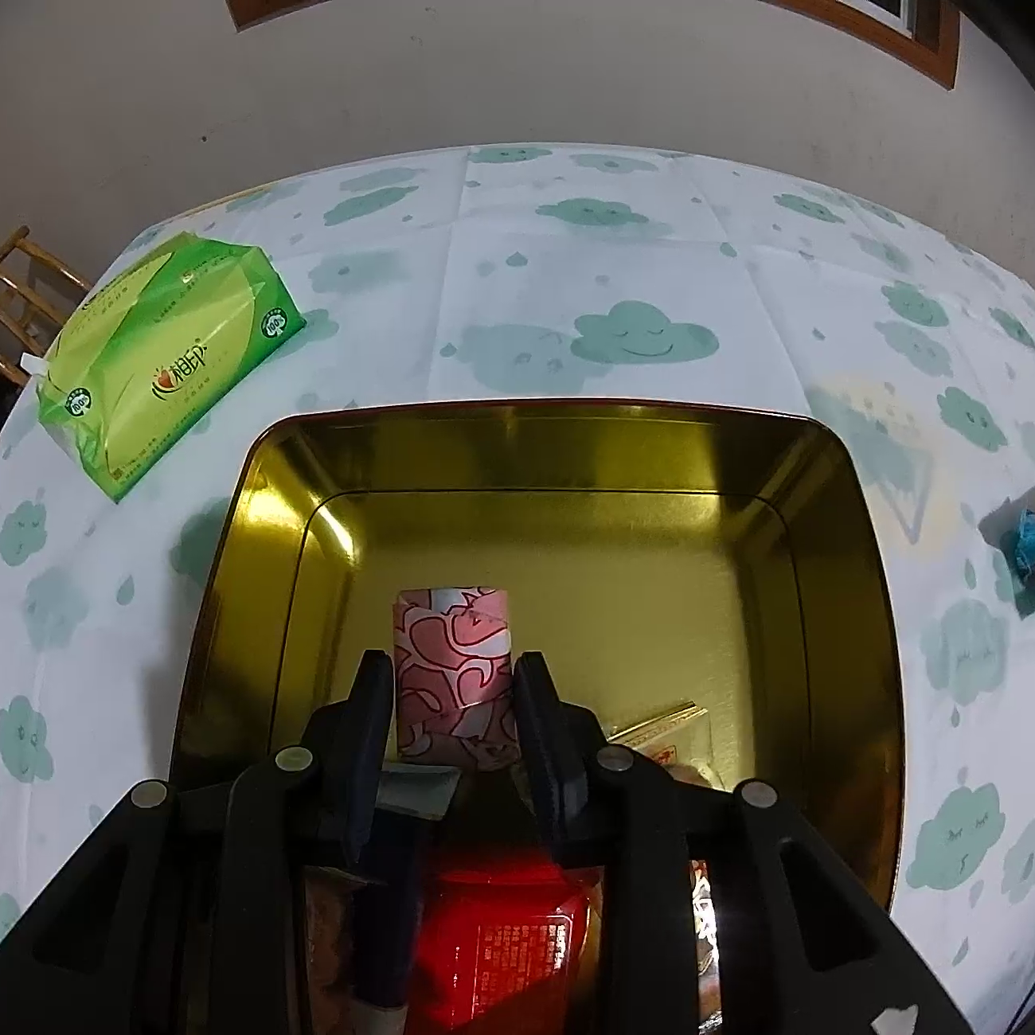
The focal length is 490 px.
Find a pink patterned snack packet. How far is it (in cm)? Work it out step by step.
Position in the image: (451, 630)
Edge pixels: (448, 588), (458, 766)
Span in pixels = √((458 - 448)² + (766 - 588)²) = 178 px
Physical span ≈ 4.7 cm
Distance from the camera = focal length × physical span / span in pixels = 490 × 4.7 / 178 = 12.9 cm
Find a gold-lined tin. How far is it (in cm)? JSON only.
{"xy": [533, 411], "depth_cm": 12.7}
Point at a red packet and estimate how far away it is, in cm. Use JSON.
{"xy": [501, 940], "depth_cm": 9.9}
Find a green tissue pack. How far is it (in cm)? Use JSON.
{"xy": [167, 367], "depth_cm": 18.4}
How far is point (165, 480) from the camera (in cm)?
20.5
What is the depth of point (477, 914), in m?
0.104
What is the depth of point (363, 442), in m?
0.143
